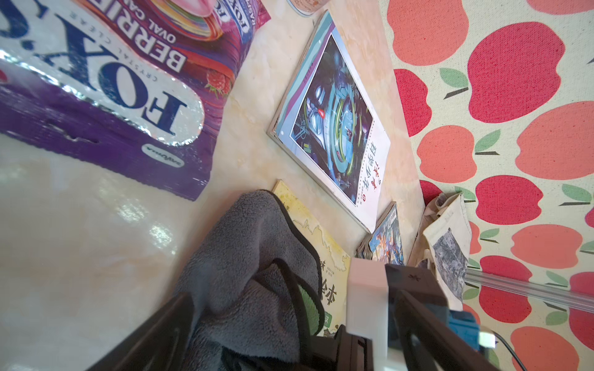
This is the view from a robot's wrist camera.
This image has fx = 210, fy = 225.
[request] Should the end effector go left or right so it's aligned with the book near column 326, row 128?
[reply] Right.
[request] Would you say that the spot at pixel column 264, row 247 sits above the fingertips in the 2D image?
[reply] Yes.
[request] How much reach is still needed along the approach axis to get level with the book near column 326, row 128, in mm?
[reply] 206 mm.
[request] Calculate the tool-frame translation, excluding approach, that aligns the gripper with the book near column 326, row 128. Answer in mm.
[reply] Right by 43 mm, then up by 25 mm.
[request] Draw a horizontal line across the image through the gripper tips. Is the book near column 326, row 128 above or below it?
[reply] Above.
